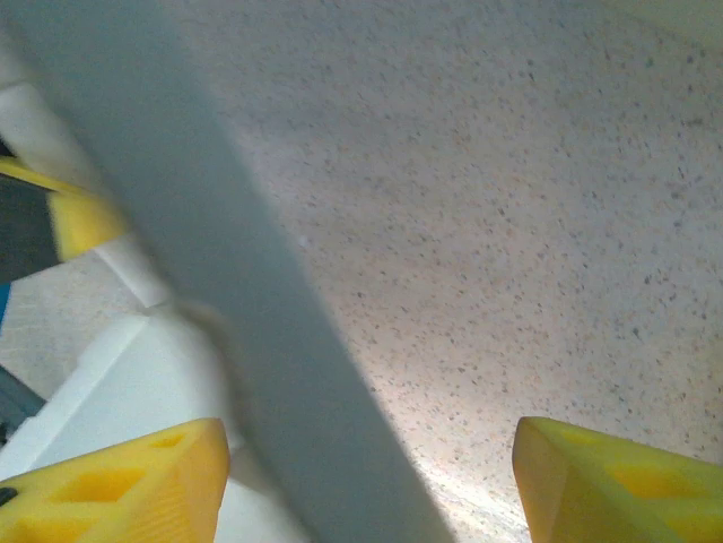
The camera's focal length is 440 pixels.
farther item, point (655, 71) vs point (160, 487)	Point (655, 71)
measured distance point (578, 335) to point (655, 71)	17.0cm
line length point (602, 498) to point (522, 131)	28.7cm
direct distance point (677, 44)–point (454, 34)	14.5cm
